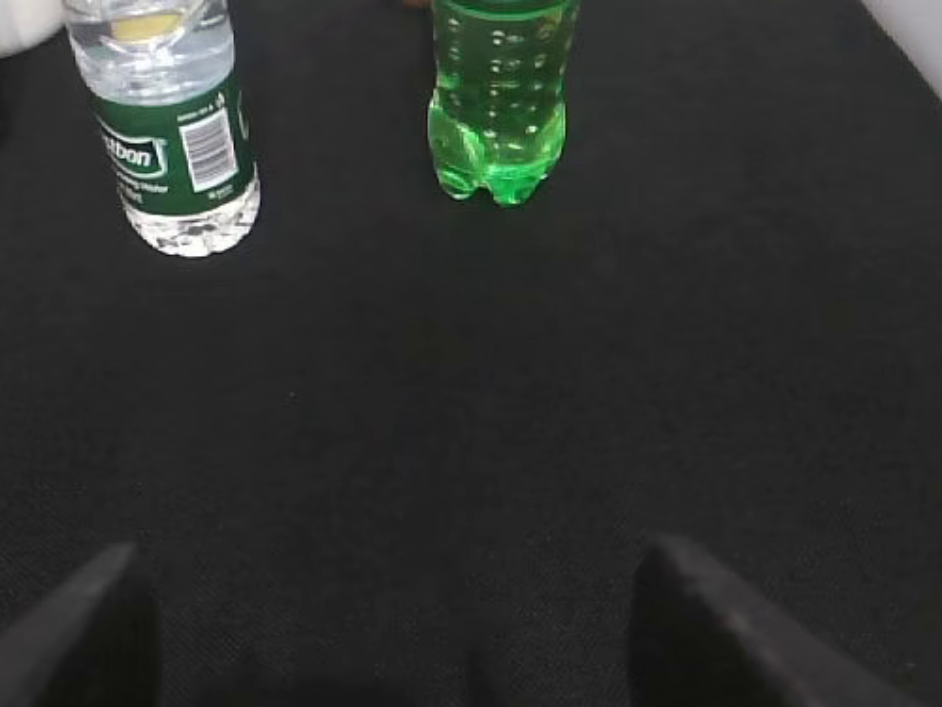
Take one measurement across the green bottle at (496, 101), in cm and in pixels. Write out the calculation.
Actual size ~ 5.6 cm
Endpoints: (430, 99), (566, 104)
Apparent size = sqrt((566 - 430)**2 + (104 - 99)**2) = 136 px
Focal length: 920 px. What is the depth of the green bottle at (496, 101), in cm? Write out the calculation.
Distance = focal length * actual size / apparent size = 920 * 5.6 / 136 = 37.9 cm
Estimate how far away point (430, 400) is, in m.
0.327
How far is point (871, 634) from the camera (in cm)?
27.6
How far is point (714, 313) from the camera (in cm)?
35.0
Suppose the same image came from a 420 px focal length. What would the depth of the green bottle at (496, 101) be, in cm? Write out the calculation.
Distance = focal length * actual size / apparent size = 420 * 5.6 / 136 = 17.3 cm
